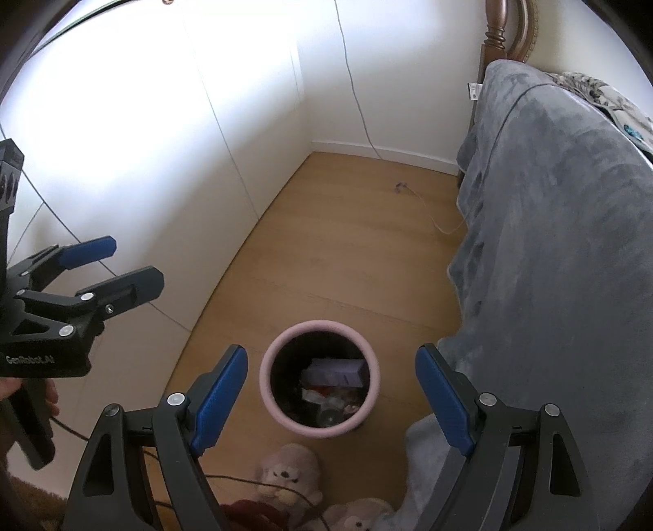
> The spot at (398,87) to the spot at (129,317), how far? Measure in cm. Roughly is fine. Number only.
96
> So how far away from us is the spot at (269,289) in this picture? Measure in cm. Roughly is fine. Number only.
64
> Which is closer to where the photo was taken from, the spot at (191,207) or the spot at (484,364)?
spot at (484,364)
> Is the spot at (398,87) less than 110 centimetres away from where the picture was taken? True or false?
True
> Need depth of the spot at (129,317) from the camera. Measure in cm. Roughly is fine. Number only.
40
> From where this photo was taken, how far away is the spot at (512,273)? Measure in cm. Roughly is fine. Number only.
20
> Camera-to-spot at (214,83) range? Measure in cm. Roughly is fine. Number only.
40
